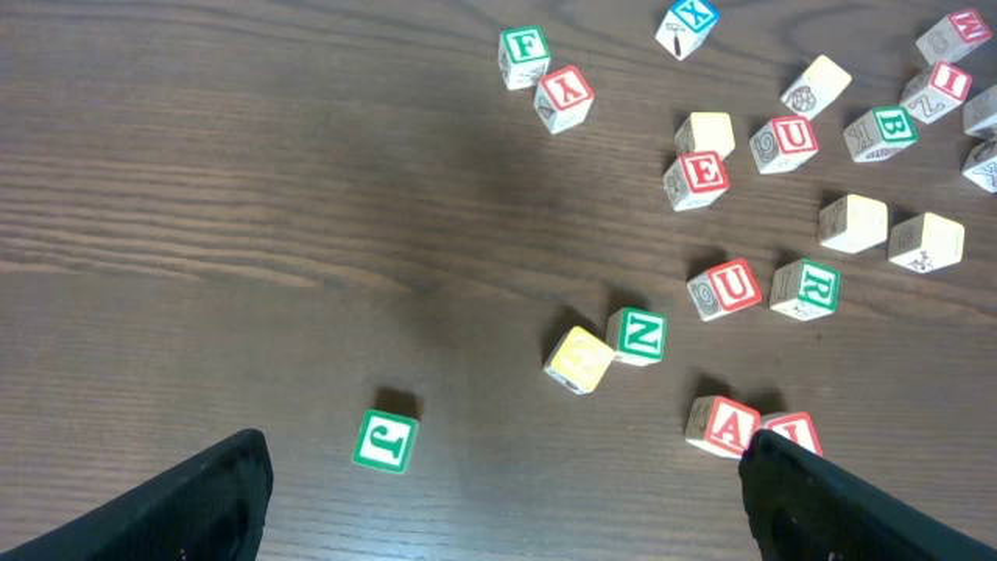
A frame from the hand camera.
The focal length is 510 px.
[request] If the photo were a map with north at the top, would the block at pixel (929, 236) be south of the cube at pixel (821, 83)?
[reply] yes
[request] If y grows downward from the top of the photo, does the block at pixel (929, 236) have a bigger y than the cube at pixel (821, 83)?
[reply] yes
